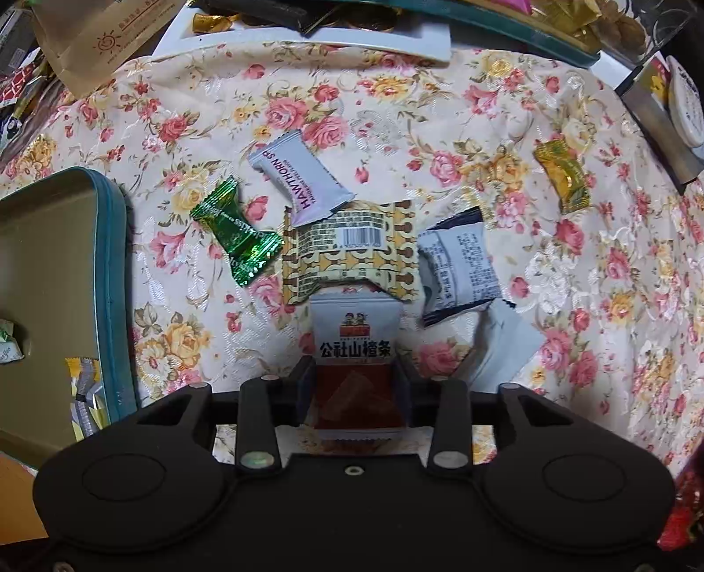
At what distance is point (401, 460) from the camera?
6.1 cm

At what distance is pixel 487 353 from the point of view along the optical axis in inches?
5.90

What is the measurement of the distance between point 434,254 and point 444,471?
0.116 meters

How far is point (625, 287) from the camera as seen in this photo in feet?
0.586

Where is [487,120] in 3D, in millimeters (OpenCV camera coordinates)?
(88, -110, 185)

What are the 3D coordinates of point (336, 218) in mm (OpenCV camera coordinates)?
(-9, -34, 160)

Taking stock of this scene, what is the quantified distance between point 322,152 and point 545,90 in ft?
0.551

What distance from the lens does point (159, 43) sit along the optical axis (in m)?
0.173

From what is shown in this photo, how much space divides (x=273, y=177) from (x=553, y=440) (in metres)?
0.170

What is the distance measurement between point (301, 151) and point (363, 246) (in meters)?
0.065

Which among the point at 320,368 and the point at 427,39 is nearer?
the point at 320,368

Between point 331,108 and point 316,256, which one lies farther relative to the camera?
point 331,108

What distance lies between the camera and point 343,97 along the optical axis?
0.186 meters

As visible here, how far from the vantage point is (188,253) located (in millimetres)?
173

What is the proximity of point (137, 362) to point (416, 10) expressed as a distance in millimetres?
299

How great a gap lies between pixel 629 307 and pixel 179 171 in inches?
12.65

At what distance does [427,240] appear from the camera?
16.2 cm

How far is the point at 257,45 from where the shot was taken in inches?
6.41

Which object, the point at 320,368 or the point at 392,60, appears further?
the point at 392,60

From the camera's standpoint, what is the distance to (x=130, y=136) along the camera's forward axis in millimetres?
179

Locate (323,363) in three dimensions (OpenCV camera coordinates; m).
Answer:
(-0.016, 0.037, 0.156)
